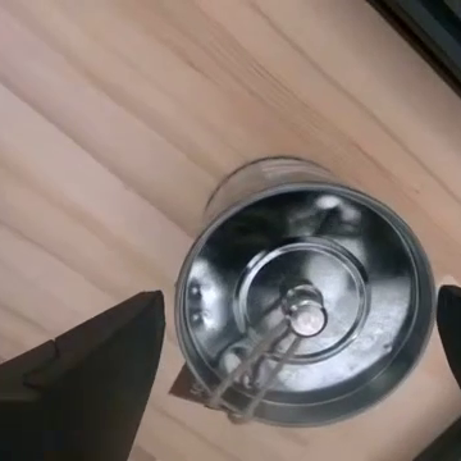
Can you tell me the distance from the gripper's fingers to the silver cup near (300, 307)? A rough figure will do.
about 0.01 m
